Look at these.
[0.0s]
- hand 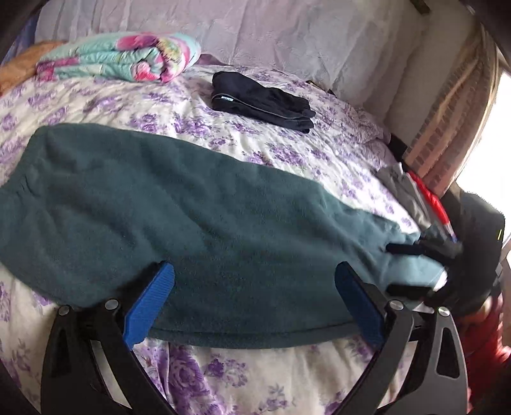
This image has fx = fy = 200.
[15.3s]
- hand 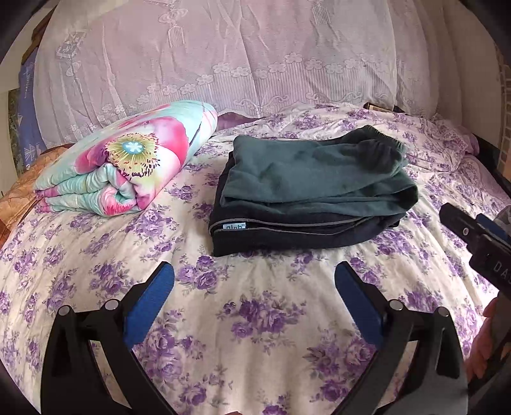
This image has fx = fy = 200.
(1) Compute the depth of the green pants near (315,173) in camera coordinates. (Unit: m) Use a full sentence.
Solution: The photo places the green pants near (315,173) at a depth of 0.248 metres.
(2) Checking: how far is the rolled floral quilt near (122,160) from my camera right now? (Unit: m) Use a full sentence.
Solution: The z-distance from the camera to the rolled floral quilt near (122,160) is 0.217 metres.
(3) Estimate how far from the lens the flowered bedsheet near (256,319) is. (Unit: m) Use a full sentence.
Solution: The camera is separated from the flowered bedsheet near (256,319) by 0.142 metres.
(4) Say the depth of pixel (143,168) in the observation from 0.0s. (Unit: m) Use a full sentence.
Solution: The range from the camera to pixel (143,168) in the observation from 0.0s is 0.122 metres.
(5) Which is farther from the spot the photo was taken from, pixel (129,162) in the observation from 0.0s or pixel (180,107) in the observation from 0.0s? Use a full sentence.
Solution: Between pixel (129,162) in the observation from 0.0s and pixel (180,107) in the observation from 0.0s, the more distant from the lens is pixel (180,107) in the observation from 0.0s.
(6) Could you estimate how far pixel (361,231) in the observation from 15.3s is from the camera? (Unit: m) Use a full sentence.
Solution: The depth of pixel (361,231) in the observation from 15.3s is 0.199 metres.
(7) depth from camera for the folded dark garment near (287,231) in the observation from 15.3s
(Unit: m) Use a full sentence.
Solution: The camera sees the folded dark garment near (287,231) in the observation from 15.3s at a depth of 0.201 metres.
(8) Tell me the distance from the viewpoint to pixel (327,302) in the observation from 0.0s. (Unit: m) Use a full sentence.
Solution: The z-distance from the camera to pixel (327,302) in the observation from 0.0s is 0.122 metres.
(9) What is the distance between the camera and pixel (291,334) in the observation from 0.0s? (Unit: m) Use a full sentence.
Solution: The scene depth at pixel (291,334) in the observation from 0.0s is 0.100 metres.
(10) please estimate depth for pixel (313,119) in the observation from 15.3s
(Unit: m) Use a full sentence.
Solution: Pixel (313,119) in the observation from 15.3s appears at a camera distance of 0.456 metres.
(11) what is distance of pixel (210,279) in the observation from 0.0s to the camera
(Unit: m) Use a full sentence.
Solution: Pixel (210,279) in the observation from 0.0s sits 0.106 metres from the camera.
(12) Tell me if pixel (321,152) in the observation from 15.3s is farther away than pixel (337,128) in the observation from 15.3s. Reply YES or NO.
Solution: NO.
